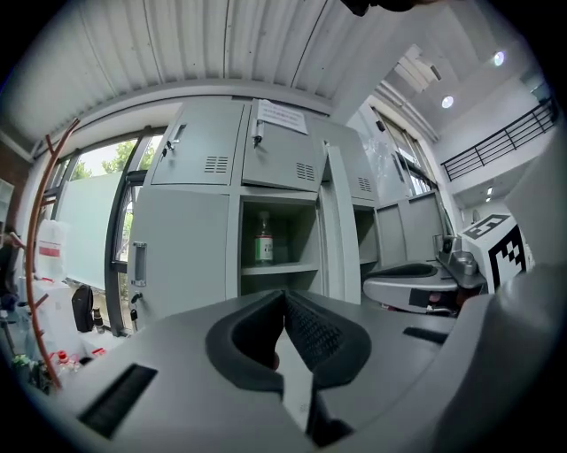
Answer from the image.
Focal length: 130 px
[INFO] deeper of the surface at (266,225) and the surface at (186,250): The surface at (266,225)
[INFO] camera-to-surface at (393,138) distance: 255.9 cm
[INFO] depth of the surface at (222,280): 31.1 cm
[INFO] more distant of the surface at (294,194) / the surface at (326,125): The surface at (326,125)
[INFO] the surface at (310,320) camera range: 7.1 cm
